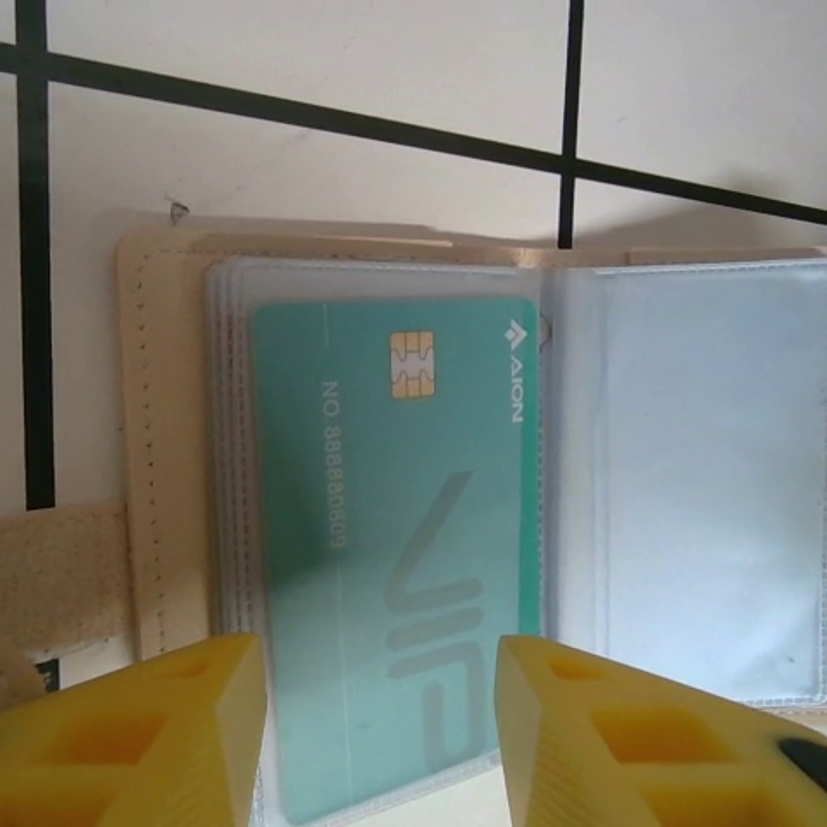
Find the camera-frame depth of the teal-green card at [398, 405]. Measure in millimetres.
Its depth is about 114 mm.

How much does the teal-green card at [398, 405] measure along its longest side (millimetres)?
About 88 mm.

